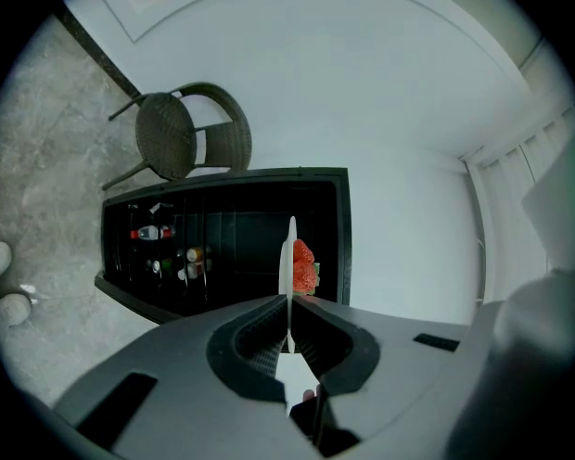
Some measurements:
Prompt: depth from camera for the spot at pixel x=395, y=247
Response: About 78.0 centimetres from the camera.

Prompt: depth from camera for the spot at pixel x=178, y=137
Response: About 49.2 centimetres from the camera.

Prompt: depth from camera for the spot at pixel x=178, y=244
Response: About 58.8 centimetres from the camera.

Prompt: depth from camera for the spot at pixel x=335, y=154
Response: About 83.5 centimetres from the camera.

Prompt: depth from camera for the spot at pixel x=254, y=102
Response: About 58.6 centimetres from the camera.

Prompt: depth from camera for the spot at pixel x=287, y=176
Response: About 29.9 centimetres from the camera.

